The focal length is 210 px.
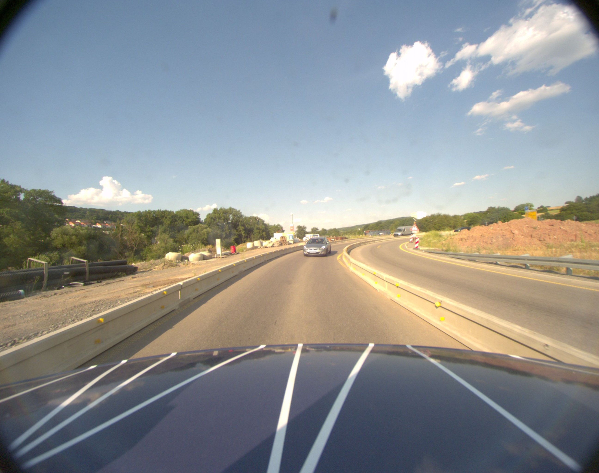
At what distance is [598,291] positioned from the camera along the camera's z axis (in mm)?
5689

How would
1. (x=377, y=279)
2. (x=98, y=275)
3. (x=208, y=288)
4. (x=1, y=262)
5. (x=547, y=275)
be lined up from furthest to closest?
1. (x=1, y=262)
2. (x=98, y=275)
3. (x=547, y=275)
4. (x=208, y=288)
5. (x=377, y=279)

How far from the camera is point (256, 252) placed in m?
26.3

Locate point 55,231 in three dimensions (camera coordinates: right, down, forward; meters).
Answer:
(-81.73, -2.35, 70.18)

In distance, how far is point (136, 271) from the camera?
46.8ft

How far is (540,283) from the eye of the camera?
22.6ft

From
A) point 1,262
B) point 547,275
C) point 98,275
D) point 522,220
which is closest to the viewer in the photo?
point 547,275

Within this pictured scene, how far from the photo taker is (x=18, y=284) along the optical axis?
9.17m

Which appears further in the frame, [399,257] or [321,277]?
[399,257]

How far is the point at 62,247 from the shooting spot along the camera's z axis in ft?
246

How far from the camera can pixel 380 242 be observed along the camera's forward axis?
35989 millimetres

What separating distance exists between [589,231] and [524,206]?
94.5ft

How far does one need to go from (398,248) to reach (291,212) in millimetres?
41415

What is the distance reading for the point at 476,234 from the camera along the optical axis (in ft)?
85.8

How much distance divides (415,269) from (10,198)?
114703 millimetres

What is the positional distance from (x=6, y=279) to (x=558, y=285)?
20300 mm

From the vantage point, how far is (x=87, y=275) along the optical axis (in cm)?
1134

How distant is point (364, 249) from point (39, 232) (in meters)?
106

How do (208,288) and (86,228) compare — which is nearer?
(208,288)

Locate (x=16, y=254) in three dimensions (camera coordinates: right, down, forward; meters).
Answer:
(-89.56, 4.90, 66.31)

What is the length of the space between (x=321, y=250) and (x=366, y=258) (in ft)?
10.7

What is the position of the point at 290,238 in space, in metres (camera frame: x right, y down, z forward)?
(-2.61, -0.09, 52.25)

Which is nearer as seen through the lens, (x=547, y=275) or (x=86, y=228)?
(x=547, y=275)
